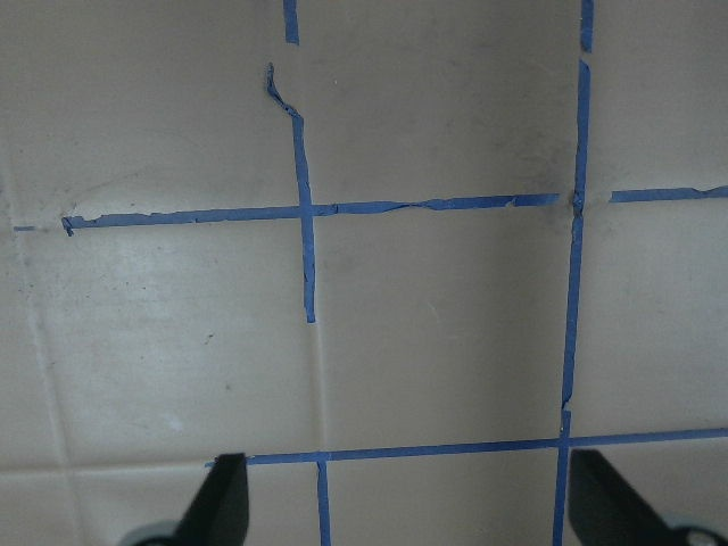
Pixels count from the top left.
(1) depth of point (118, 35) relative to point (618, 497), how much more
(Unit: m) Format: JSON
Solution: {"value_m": 0.296}
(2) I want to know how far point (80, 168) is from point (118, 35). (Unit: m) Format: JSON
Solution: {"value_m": 0.113}
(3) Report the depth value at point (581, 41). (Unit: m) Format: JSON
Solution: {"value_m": 0.430}
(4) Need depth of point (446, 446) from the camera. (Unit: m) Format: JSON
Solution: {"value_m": 0.515}
